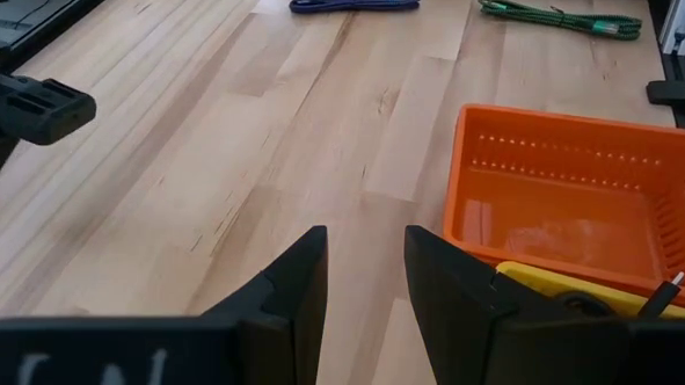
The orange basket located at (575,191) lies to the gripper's right.
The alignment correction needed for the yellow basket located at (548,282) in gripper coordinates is 10 cm right and 6 cm down.
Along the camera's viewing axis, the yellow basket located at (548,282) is 19 cm out.
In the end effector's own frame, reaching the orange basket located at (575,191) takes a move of 17 cm right, 5 cm down and 17 cm forward.
